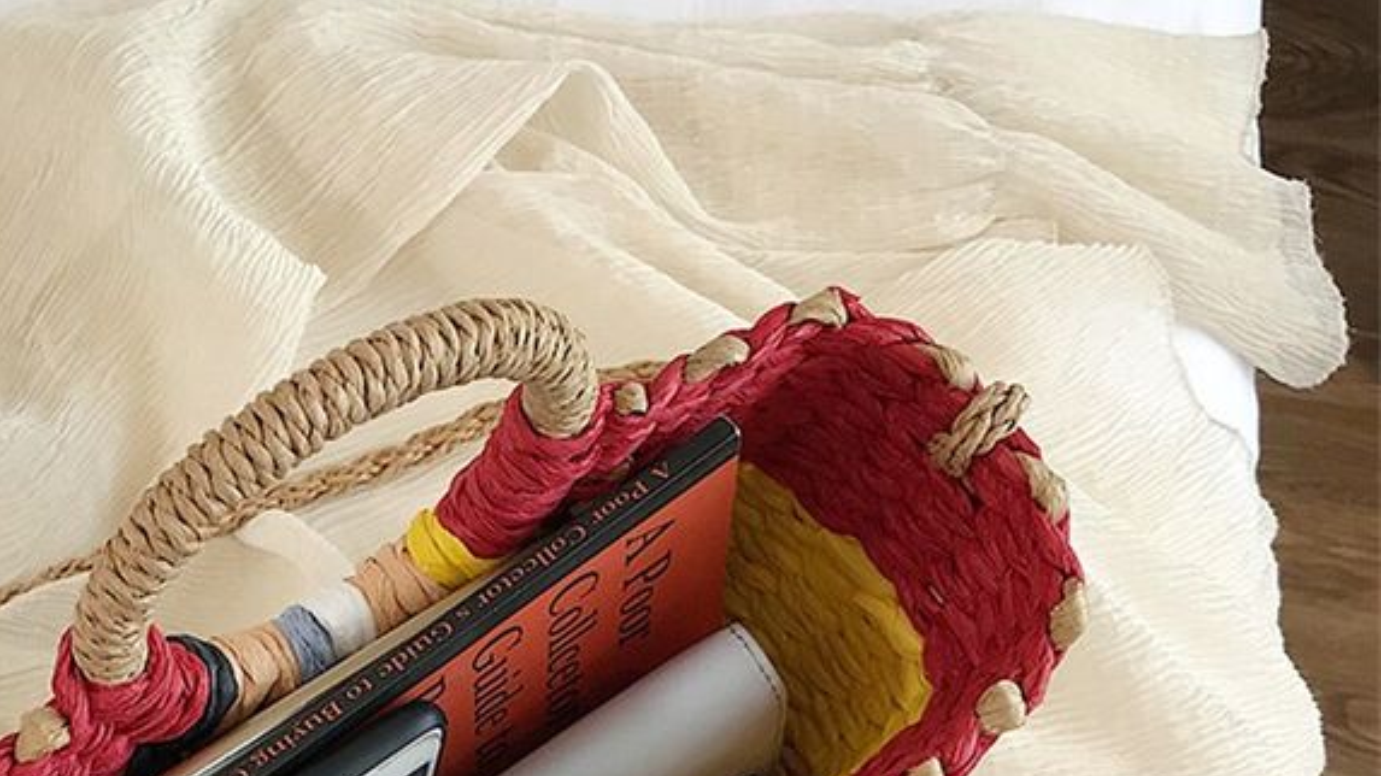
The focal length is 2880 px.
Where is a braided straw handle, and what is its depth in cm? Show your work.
Location: (304, 430)
Opposite edges: (78, 603), (550, 309)
Size in the image = sqrt((550 - 78)**2 + (603 - 309)**2) = 556 px
Real size ~ 10.6 cm
Depth = focal length * real size / size in the image = 2880 * 10.6 / 556 = 54.9 cm
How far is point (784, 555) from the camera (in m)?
0.717
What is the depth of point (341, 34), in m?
0.800
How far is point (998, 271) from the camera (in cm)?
80.7
